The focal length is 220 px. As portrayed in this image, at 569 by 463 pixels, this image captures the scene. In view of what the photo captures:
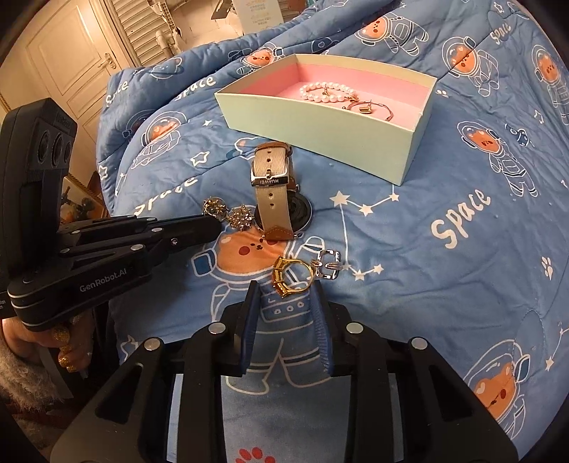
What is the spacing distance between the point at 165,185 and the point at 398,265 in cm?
21.2

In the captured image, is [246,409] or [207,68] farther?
[207,68]

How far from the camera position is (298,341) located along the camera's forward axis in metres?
0.102

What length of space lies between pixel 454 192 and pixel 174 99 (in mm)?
398

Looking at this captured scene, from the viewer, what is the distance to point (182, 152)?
217 mm

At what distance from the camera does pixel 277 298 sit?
11.9 centimetres

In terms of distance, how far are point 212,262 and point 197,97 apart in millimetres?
273

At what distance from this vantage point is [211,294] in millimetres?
125

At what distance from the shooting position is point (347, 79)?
0.753ft

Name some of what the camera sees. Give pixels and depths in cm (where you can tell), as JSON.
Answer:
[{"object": "small charm", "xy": [368, 107], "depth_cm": 20.5}, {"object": "silver buckle-shaped ring", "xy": [328, 269]}, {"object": "white pearl bracelet", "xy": [325, 92]}]

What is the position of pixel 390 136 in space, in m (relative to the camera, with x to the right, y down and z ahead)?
(0.067, -0.059, 0.117)

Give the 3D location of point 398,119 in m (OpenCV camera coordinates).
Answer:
(0.121, -0.117, 0.188)

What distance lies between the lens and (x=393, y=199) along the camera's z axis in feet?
0.457

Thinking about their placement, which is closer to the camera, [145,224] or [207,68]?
[145,224]

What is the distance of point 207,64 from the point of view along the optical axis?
270 mm

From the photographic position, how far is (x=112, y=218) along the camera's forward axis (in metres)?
0.137

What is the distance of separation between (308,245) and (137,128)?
0.367m

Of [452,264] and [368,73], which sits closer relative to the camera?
[452,264]
